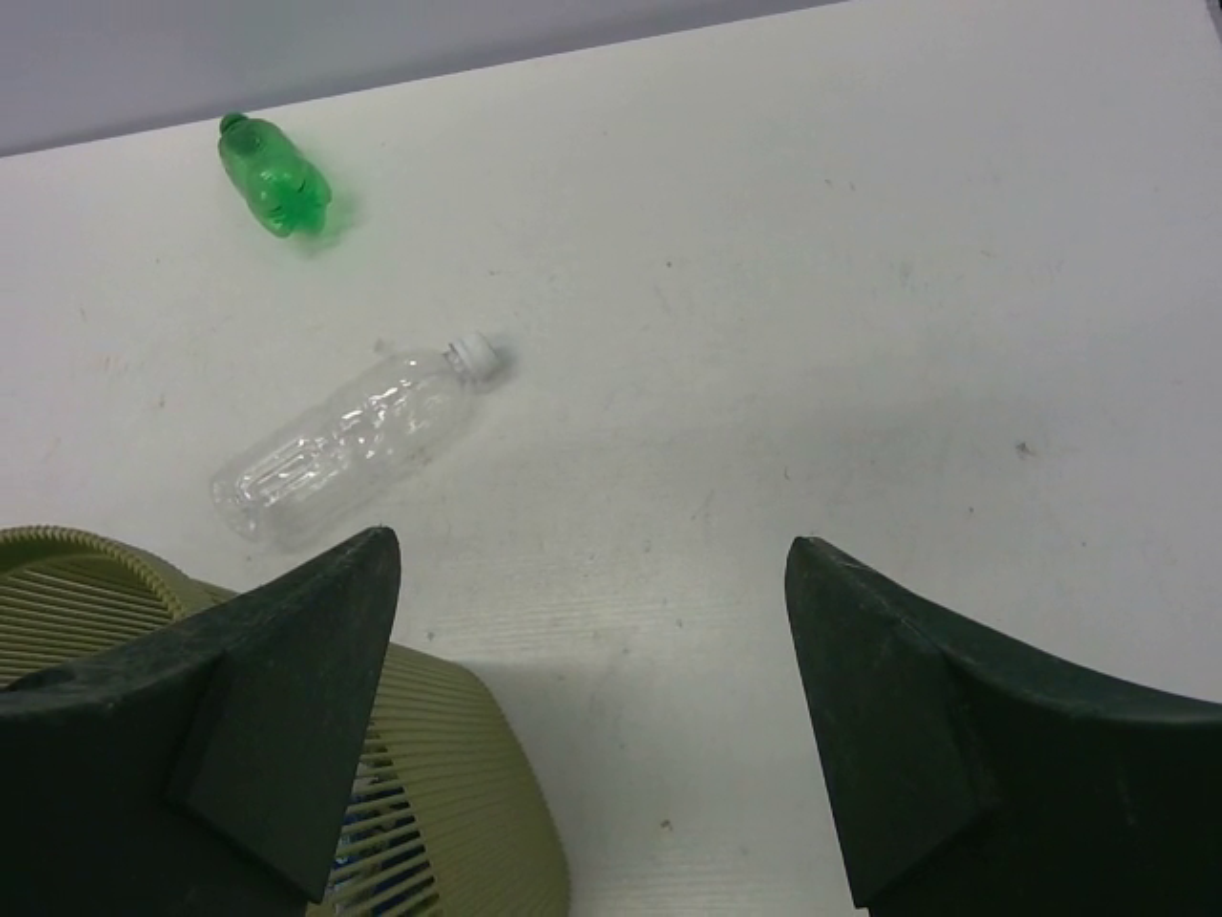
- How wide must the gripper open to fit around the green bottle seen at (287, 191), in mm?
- 54 millimetres
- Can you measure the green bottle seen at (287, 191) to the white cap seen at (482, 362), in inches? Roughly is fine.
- 8 inches
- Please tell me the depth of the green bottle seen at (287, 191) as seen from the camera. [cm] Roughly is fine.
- 56 centimetres
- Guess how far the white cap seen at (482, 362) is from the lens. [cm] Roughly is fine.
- 52 centimetres
